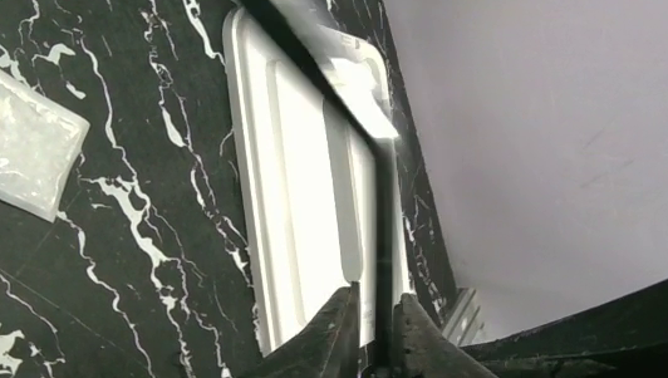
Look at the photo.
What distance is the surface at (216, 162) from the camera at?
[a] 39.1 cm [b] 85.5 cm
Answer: [a]
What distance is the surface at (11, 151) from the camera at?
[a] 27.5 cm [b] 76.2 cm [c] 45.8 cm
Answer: [a]
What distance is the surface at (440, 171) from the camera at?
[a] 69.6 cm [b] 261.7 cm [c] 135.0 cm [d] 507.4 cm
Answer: [a]
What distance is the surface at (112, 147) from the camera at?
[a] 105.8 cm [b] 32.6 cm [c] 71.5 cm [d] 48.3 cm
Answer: [b]
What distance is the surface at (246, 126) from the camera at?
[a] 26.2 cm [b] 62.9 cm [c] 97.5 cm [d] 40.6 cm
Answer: [d]
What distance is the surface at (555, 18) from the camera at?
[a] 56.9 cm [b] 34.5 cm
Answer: [a]
